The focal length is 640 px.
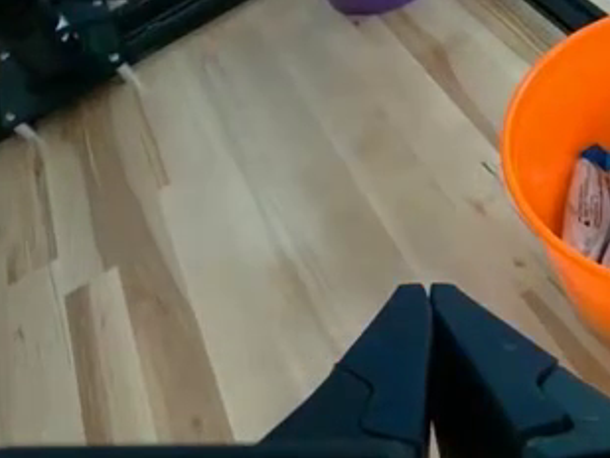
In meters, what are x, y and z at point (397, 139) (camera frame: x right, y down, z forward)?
(0.066, -0.063, 0.443)

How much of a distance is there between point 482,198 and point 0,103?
456mm

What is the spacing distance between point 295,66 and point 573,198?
0.281 meters

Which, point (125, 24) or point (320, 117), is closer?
point (320, 117)

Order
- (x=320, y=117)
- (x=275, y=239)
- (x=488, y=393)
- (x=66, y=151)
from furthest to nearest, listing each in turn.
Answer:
1. (x=66, y=151)
2. (x=320, y=117)
3. (x=275, y=239)
4. (x=488, y=393)

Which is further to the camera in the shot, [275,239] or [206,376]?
[275,239]

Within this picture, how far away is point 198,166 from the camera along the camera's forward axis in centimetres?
50.5

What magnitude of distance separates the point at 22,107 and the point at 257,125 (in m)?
0.238

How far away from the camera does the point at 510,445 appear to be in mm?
61

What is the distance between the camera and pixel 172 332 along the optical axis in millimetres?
428

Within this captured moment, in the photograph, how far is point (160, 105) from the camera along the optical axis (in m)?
0.567

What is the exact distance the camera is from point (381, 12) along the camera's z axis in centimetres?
52.5

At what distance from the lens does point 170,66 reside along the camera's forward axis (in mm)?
595

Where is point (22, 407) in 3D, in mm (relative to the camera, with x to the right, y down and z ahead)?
(-182, 116, 441)

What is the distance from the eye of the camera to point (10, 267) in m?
0.522

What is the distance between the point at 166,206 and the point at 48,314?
112mm

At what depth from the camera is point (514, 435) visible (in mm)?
61

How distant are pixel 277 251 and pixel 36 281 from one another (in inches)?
7.73

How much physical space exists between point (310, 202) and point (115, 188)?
0.177 meters

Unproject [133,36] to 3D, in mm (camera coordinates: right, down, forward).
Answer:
(-160, -182, 617)

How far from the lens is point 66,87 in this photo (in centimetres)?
60.5

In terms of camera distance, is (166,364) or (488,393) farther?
(166,364)

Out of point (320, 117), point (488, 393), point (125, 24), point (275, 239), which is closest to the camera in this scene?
point (488, 393)
